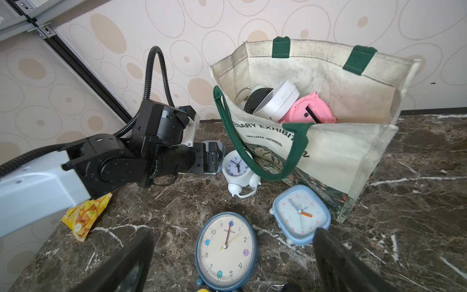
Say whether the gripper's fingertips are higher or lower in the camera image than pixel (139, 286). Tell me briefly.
In the camera image, the gripper's fingertips appear higher than pixel (139, 286).
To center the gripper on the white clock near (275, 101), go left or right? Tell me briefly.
Should be right.
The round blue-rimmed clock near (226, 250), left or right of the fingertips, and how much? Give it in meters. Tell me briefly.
Roughly 0.014 m left for the round blue-rimmed clock near (226, 250).
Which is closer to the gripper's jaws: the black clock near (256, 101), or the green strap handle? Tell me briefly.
Closer one's the green strap handle.
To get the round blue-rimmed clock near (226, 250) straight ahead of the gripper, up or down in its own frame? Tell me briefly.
Move the gripper down.
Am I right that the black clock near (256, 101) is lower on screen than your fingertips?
No.
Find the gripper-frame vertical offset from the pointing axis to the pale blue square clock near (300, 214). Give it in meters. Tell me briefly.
Go 0.165 m down.
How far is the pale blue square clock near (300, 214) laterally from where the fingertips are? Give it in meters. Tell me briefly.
0.130 m right or so.
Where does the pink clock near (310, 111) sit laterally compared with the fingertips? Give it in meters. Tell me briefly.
Just about 0.157 m right.
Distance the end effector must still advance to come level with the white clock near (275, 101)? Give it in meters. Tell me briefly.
0.250 m ahead.
